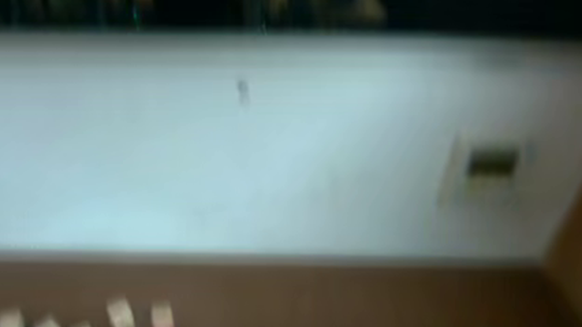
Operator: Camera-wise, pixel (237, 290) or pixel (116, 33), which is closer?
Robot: Pixel (116, 33)
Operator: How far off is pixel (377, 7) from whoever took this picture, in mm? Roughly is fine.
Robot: 576 millimeters
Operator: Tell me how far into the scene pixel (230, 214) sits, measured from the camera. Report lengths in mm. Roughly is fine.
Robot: 742 millimeters
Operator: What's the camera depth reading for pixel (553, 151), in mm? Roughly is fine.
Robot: 715 millimeters
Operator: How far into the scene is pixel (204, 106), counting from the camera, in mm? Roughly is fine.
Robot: 635 millimeters
